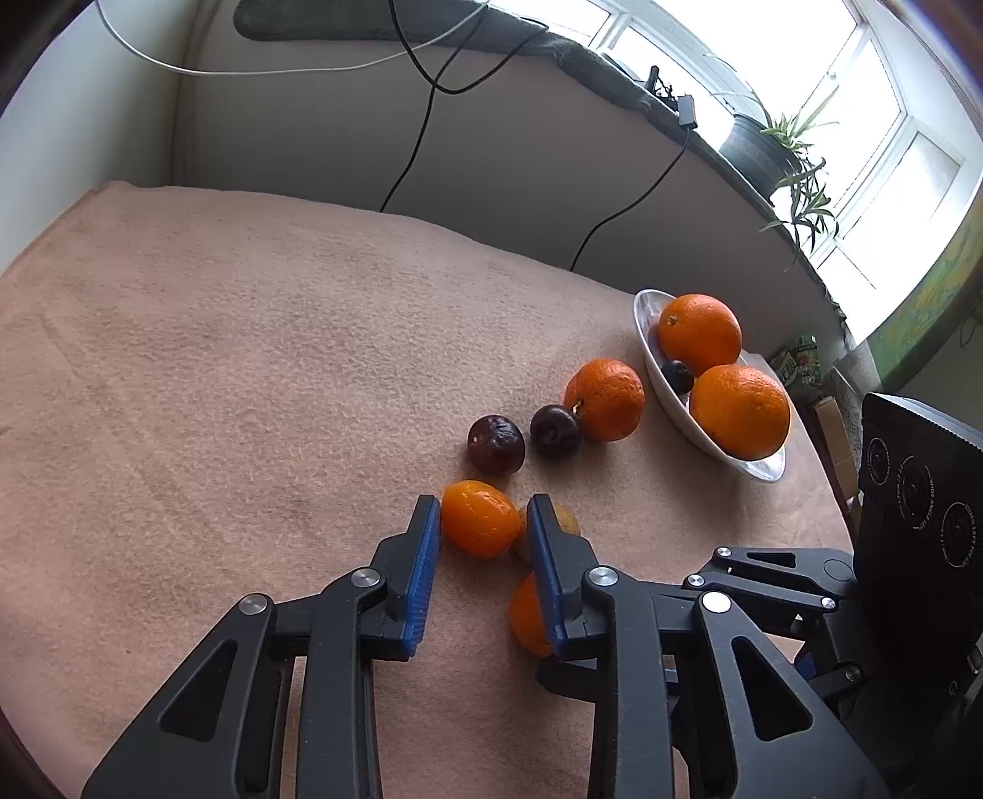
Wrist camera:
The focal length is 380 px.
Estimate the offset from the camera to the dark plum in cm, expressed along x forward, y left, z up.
23.0, -13.0, 2.2
